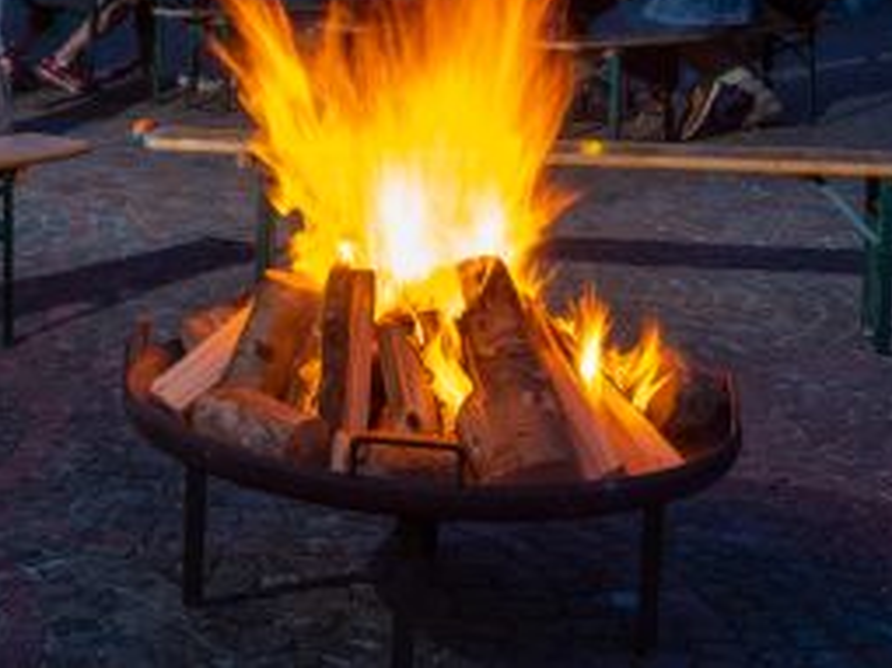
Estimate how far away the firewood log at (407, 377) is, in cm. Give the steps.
Edge pixels: (400, 318), (421, 437)
Actual span: about 22.8 cm
Apparent span = sqrt((421 - 400)^2 + (437 - 318)^2) = 121 px
Focal length: about 2340 px
Distance = focal length * actual span / apparent span = 2340 * 22.8 / 121 = 440.9 cm
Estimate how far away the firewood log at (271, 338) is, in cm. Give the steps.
Edge pixels: (294, 277), (260, 392)
Actual span: about 23.5 cm
Apparent span = sqrt((294 - 260)^2 + (392 - 277)^2) = 120 px
Distance = focal length * actual span / apparent span = 2340 * 23.5 / 120 = 458.2 cm
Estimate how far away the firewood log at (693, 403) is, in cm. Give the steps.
Edge pixels: (714, 371), (686, 452)
Actual span: about 16.5 cm
Apparent span = sqrt((714 - 686)^2 + (452 - 371)^2) = 86 px
Distance = focal length * actual span / apparent span = 2340 * 16.5 / 86 = 449.0 cm
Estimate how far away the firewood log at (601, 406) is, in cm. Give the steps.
Edge pixels: (536, 321), (679, 466)
Actual span: about 38.3 cm
Apparent span = sqrt((679 - 536)^2 + (466 - 321)^2) = 204 px
Distance = focal length * actual span / apparent span = 2340 * 38.3 / 204 = 439.3 cm
